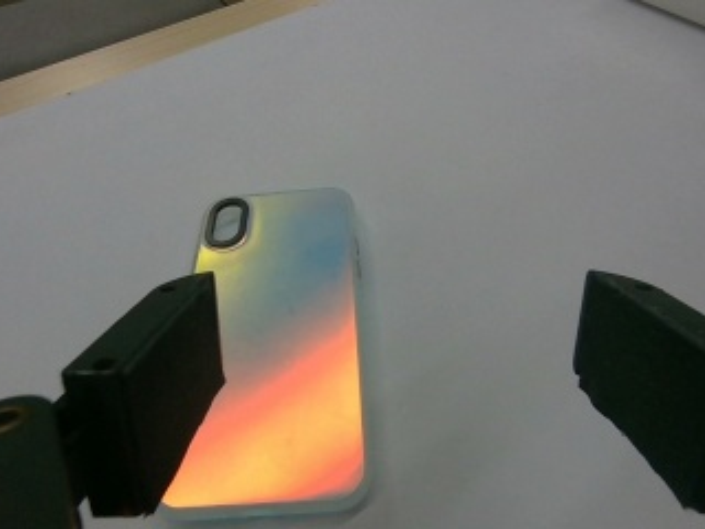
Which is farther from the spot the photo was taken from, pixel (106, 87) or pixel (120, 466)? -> pixel (106, 87)
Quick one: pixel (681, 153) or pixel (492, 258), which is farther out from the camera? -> pixel (681, 153)
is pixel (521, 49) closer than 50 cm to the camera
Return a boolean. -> true
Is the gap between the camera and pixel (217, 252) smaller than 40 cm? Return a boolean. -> true
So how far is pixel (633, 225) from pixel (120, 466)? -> about 23.9 cm
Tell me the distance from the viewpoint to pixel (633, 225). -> about 22.9 cm
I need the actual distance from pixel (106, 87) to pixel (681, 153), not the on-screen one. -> about 36.3 cm
